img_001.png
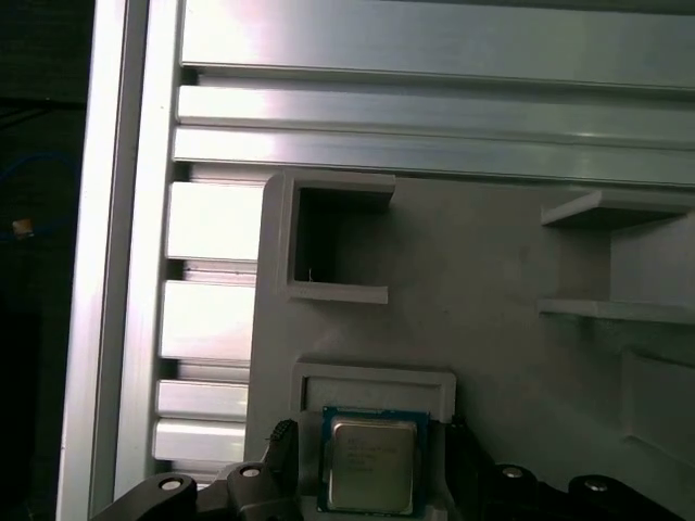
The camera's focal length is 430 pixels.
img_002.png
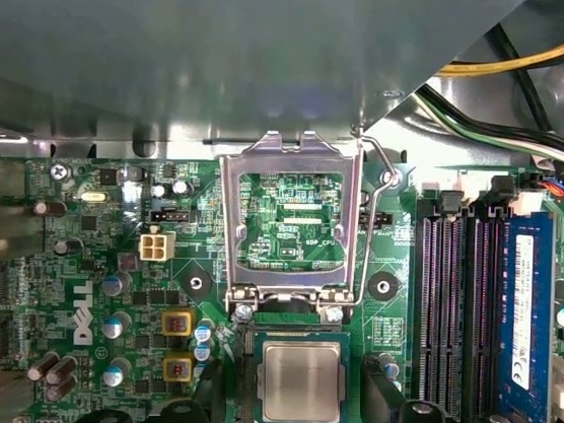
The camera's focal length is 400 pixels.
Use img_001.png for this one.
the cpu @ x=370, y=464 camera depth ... 14.8cm
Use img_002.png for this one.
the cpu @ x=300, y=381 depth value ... 15.4cm
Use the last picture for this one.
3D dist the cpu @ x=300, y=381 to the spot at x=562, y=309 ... 10.5cm
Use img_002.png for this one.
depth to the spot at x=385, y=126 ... 17.1cm
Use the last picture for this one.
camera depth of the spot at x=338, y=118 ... 12.0cm
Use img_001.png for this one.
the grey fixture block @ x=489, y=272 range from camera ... 16.5cm
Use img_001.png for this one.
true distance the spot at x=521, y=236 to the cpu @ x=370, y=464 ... 10.1cm
